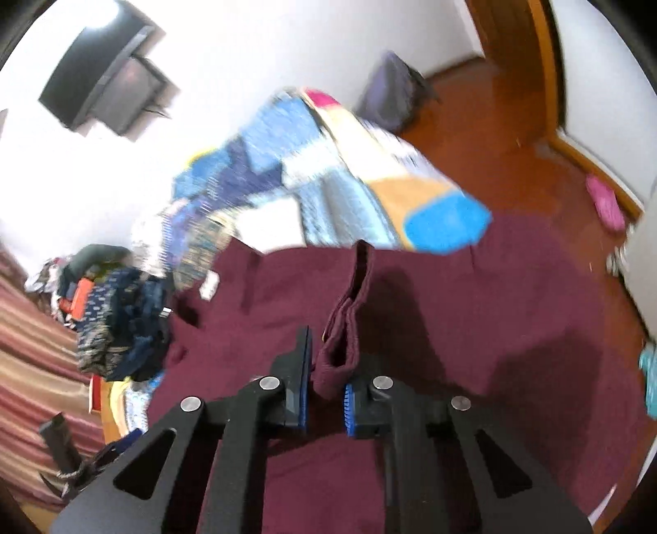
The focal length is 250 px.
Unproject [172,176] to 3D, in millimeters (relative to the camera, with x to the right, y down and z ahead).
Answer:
(-900, -585, 1276)

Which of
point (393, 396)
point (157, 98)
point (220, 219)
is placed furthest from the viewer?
point (157, 98)

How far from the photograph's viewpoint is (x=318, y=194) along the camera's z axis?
0.298m

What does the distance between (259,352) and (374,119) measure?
4.367ft

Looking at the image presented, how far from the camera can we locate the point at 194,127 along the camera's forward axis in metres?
1.124

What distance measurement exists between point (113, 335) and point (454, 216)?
589 millimetres

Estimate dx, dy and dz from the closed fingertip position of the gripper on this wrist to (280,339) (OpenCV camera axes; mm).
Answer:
(-34, 18, 72)

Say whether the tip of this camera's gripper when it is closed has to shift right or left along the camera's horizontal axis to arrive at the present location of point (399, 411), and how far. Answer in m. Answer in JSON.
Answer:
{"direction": "right", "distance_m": 0.022}

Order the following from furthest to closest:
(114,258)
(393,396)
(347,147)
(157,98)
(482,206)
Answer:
(114,258) → (157,98) → (347,147) → (482,206) → (393,396)

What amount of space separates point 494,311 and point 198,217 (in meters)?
0.529

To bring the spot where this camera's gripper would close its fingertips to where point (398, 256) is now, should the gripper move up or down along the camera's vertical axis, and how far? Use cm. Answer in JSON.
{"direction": "up", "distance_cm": 4.9}

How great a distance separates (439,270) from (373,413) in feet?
0.445

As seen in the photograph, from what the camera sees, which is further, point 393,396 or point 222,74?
point 222,74

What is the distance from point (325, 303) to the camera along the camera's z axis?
0.198 m

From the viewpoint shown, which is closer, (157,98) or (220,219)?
(220,219)

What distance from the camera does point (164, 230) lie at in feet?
2.074

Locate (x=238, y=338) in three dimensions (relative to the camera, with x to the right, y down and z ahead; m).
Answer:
(-0.079, 0.063, 0.230)

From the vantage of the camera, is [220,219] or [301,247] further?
[220,219]

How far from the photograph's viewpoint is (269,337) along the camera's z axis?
208 mm

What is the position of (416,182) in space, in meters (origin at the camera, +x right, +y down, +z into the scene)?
(0.112, -0.104, 0.265)

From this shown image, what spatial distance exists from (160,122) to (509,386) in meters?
1.620

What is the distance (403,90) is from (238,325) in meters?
1.347

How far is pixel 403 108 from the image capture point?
105.8cm

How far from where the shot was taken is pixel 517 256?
137 mm

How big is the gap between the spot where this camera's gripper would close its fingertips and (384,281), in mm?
77

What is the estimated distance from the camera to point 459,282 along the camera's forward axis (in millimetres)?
159

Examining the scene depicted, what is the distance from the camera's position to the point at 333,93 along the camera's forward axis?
122.5cm
